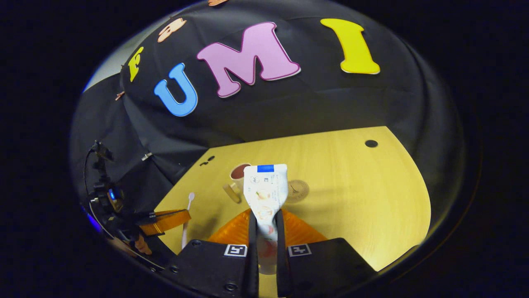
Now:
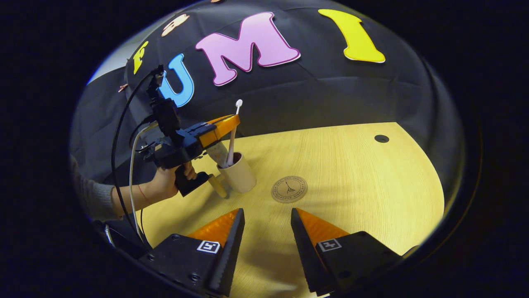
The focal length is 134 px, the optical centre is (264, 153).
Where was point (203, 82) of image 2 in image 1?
[206, 92]
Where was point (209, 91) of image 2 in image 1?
[213, 101]
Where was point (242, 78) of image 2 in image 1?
[245, 91]
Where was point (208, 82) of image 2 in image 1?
[212, 93]
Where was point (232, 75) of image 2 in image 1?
[236, 88]
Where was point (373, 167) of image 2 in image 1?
[363, 170]
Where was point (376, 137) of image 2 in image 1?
[366, 142]
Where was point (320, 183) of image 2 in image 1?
[319, 186]
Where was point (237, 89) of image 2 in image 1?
[240, 100]
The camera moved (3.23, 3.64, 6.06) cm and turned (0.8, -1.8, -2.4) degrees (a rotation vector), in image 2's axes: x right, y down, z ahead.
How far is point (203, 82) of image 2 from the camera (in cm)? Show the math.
Match in image 1: (206, 92)
Lens distortion: too large to triangulate
Depth by eye: about 47.1 cm
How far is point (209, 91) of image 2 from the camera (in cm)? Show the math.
Match in image 1: (213, 101)
Lens distortion: too large to triangulate
Depth by eye: about 50.5 cm
